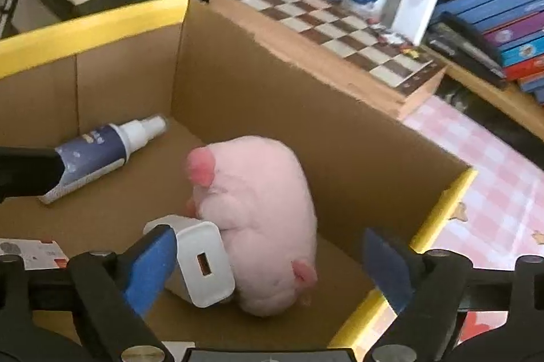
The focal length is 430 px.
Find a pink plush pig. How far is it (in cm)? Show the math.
Position in the image: (255, 197)
Edges: (232, 139), (283, 312)
Apparent size = sqrt((283 - 232)^2 + (312 - 139)^2) = 180 px
Real size: about 10.2 cm
Depth = focal length * real size / apparent size = 430 * 10.2 / 180 = 24.4 cm
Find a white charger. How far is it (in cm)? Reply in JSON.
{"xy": [201, 265], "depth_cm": 20.6}
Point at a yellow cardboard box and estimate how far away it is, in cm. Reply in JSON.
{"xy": [54, 31], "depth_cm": 22.9}
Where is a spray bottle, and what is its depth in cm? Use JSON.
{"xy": [100, 151], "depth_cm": 27.9}
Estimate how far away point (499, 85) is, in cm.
50.2
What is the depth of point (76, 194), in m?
0.28
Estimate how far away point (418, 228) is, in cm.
23.6
